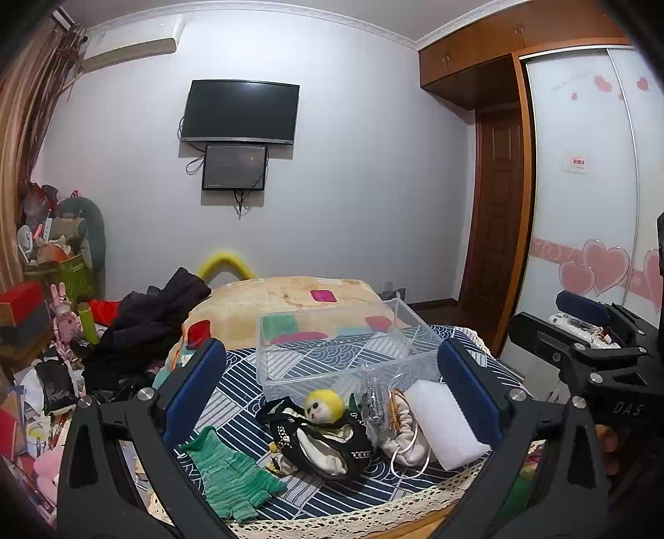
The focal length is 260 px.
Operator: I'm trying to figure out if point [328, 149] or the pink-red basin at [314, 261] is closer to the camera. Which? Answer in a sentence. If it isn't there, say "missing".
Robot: missing
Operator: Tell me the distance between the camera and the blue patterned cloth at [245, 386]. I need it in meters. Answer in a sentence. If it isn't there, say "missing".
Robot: I'd estimate 0.34 m.
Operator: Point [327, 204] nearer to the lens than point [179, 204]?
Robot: no
